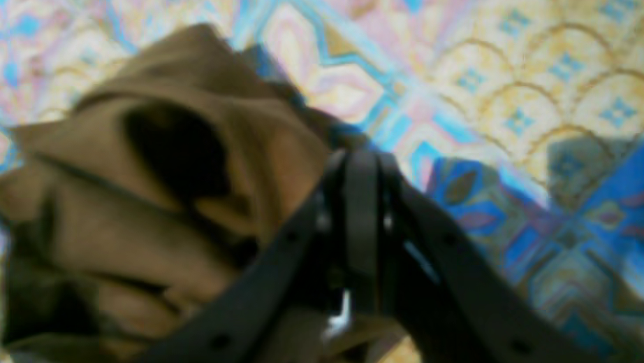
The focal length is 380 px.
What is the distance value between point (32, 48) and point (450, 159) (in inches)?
10.02

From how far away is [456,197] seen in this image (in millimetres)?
178

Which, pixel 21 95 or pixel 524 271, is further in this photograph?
pixel 21 95

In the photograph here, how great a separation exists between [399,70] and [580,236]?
4.48 inches

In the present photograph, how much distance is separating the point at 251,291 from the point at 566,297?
0.543 feet

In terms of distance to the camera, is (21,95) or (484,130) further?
(21,95)

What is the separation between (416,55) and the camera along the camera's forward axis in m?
0.176

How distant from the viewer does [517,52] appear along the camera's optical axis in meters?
0.161

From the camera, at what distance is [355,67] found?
18.6cm

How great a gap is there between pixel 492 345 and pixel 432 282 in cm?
1.8

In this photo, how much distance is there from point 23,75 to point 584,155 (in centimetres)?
31.8

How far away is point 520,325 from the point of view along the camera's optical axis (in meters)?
0.057

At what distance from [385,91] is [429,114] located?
23 mm

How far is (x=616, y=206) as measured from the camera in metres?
0.156

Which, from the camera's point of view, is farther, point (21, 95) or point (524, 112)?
point (21, 95)

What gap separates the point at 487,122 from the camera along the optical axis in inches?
6.67

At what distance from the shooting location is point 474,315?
0.193 feet

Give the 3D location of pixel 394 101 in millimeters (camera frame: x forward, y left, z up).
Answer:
(183, -35, 38)

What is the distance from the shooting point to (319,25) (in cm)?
18.9

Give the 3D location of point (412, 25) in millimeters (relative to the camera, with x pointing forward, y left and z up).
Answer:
(175, -42, 71)

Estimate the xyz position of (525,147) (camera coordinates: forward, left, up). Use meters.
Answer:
(0.165, -0.092, 0.016)
